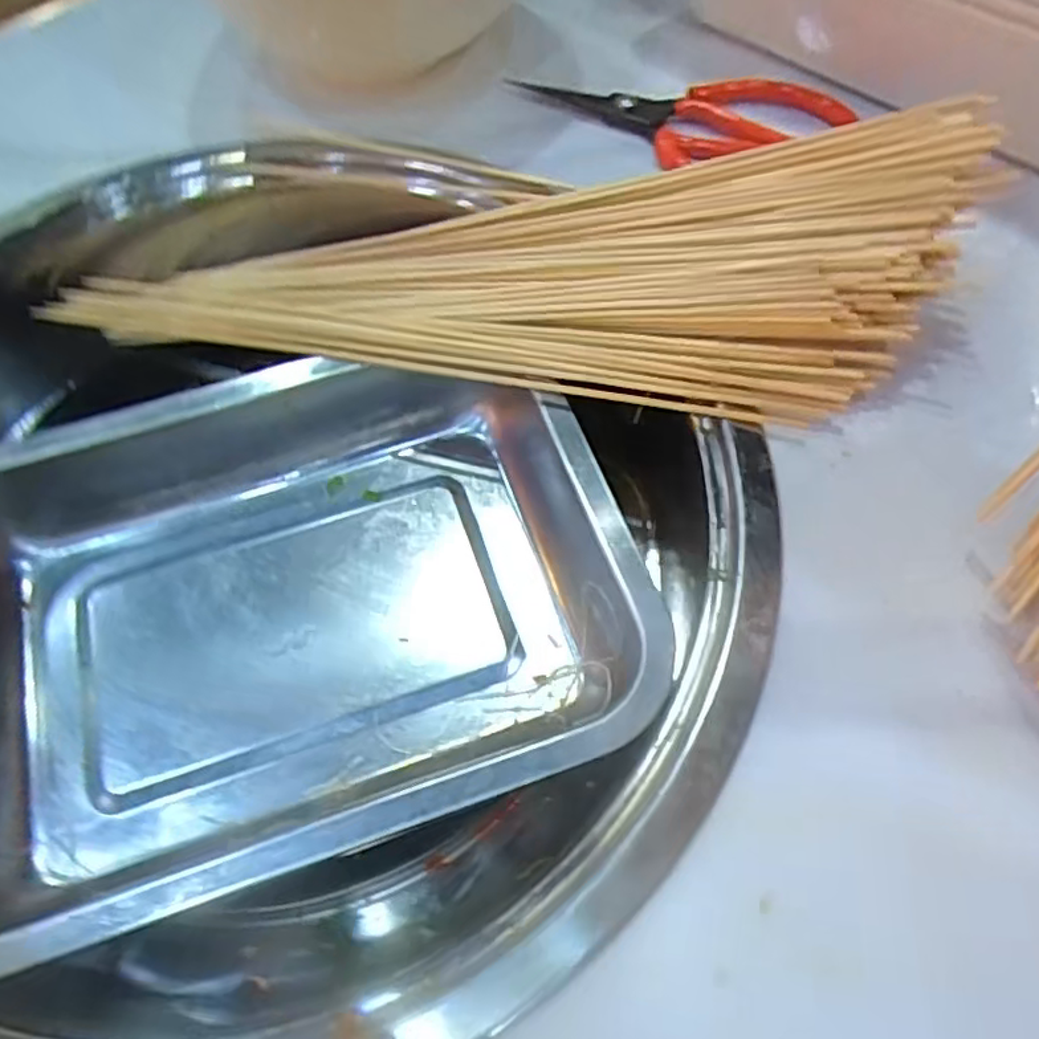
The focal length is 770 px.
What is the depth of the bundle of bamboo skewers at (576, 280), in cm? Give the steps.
Edges: (48, 317), (995, 123)
Physical span ≈ 41.7 cm
Apparent span = √((995 − 48)² + (317 − 123)²) = 967 px
Depth = focal length × physical span ÷ apparent span = 770 × 41.7 ÷ 967 = 33.2 cm
